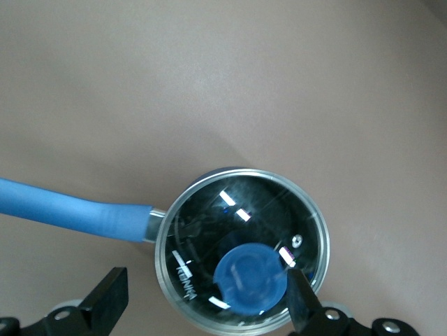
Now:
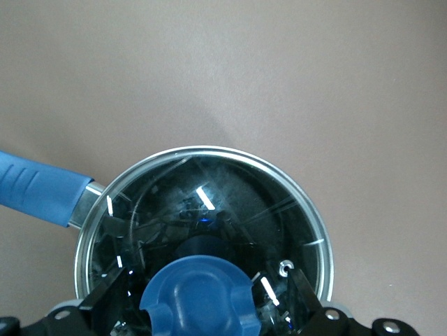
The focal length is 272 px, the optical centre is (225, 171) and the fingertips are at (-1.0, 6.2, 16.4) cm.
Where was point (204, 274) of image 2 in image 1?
[248, 255]
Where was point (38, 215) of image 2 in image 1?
[125, 239]
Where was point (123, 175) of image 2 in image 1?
[177, 201]
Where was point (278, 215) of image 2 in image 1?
[283, 200]
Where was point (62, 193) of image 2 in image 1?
[137, 221]
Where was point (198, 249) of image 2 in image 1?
[235, 238]
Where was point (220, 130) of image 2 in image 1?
[229, 147]
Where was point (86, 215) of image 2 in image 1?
[157, 232]
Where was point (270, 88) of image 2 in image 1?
[261, 107]
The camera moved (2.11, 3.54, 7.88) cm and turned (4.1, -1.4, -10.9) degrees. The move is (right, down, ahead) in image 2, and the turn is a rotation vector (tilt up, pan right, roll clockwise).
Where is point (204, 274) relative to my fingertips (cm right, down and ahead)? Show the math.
Match in image 1: (248, 255)
Lens distortion: small
With the camera's turn undone = (248, 255) rotated by (-4.1, 1.4, 10.9) degrees = (237, 280)
Parallax in x = 237 - 204 = 33 px
Pixels from centre = 237 - 225 = 12 px
Depth = (focal length * move right - pixels from centre * move ahead) / parallax = (272 * 2.11 - 12 * 7.88) / 33 = (573.92 - 94.56) / 33 = 479.36 / 33 = 14.5 cm
Right of the camera = (x - centre x) * depth / focal length = (204 - 225) * 14.5 / 272 = -1.1 cm
Down from the camera = (y - centre y) * depth / focal length = (274 - 171) * 14.5 / 272 = 5.5 cm
Offset = (right, down, depth) - fingertips = (-1.1, 5.5, 14.5) - (-1.0, 6.2, 16.4) = (-0.1, -0.7, -1.9) cm
If I closed now, would that point be between the fingertips? yes
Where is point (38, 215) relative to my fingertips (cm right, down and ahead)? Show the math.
Match in image 1: (125, 239)
Lens distortion: small
With the camera's turn undone = (125, 239) rotated by (-4.1, 1.4, 10.9) degrees = (118, 239)
Parallax in x = 118 - 38 = 80 px
Pixels from centre = 118 - 225 = -107 px
Depth = (focal length * move right - pixels from centre * move ahead) / parallax = (272 * 2.11 - (-107) * 7.88) / 80 = (573.92 - (-843.16)) / 80 = 1417.08 / 80 = 17.7 cm
Right of the camera ~ -12.3 cm
Down from the camera ~ 2.9 cm
Offset = (right, down, depth) - fingertips = (-12.3, 2.9, 17.7) - (-1.0, 6.2, 16.4) = (-11.3, -3.3, 1.3) cm
If I closed now, would that point be between the fingertips? no
